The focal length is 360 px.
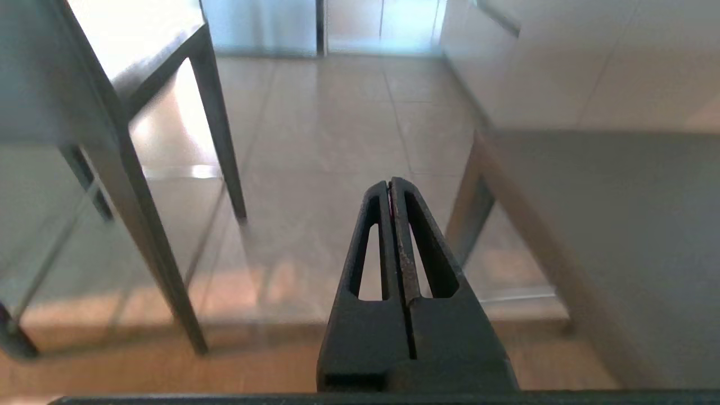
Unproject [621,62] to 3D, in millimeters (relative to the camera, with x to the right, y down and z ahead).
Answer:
(573, -316, 801)

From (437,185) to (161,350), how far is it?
95.5cm

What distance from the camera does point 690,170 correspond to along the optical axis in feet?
1.337

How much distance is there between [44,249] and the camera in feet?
3.155

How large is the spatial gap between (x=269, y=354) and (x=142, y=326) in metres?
0.303

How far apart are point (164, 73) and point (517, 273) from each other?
95.9 cm

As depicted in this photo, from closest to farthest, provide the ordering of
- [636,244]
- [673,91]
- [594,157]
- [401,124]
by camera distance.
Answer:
[636,244] → [594,157] → [673,91] → [401,124]

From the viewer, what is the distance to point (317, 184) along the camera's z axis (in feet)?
4.111

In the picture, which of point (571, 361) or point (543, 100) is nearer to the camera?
point (571, 361)

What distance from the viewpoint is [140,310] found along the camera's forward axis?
848 mm

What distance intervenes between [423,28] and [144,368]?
2.128 metres

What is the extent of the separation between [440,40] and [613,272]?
216.7 centimetres

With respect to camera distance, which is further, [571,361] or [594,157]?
[571,361]

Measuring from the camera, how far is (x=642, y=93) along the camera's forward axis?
2.452 ft

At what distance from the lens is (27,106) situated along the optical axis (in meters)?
0.388

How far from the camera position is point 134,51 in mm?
542

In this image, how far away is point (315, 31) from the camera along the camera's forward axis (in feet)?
6.697

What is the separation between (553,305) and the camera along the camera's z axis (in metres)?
0.949

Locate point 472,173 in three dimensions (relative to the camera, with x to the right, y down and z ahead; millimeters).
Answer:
(142, -41, 479)

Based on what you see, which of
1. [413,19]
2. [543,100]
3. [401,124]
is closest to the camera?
[543,100]

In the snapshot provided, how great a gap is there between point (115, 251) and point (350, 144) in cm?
86.7

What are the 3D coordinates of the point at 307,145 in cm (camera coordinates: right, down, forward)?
(-22.2, -23.0, 142.4)

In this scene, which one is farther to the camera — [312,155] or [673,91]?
[312,155]
